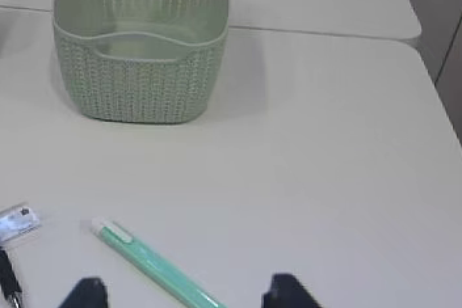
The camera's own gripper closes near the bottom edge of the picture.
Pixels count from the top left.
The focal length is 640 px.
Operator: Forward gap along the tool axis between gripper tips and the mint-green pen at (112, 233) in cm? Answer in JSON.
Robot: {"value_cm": 30.5}
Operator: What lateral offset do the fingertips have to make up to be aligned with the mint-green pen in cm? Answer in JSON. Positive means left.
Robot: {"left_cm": 4.6}
